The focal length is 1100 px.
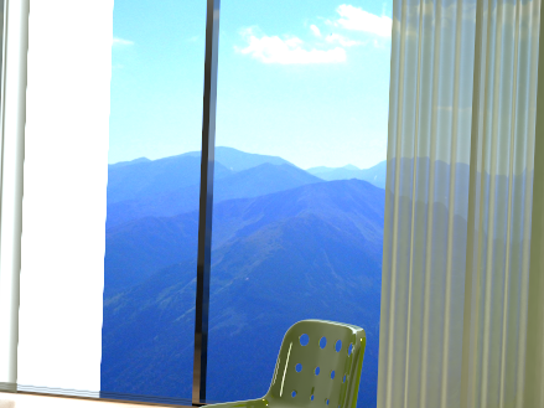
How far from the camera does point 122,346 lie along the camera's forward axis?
12301 millimetres

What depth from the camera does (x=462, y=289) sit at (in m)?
5.67

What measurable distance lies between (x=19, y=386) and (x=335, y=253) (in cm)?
609

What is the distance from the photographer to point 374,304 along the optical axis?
12215 mm

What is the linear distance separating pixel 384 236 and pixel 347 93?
21.8ft

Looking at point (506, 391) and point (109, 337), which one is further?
point (109, 337)

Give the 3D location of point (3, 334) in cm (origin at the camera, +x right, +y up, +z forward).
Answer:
(-156, -76, 643)

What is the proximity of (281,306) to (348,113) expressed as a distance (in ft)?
7.55

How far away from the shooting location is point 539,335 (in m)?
5.58

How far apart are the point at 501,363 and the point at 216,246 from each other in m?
7.07

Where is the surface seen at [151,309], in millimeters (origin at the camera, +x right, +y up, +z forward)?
(-1348, -1185, 12379)

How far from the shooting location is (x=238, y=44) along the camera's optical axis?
12.4 m

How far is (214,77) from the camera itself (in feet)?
20.7

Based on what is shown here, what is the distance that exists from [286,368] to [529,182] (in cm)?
205

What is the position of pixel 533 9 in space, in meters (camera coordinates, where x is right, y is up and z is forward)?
(1.34, 0.99, 5.60)

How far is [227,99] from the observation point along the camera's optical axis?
1245cm

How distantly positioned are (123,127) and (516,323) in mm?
7401

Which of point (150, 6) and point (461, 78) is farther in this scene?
point (150, 6)

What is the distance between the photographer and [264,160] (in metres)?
12.4

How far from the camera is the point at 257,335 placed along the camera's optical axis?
1244 cm

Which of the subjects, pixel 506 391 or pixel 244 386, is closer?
pixel 506 391
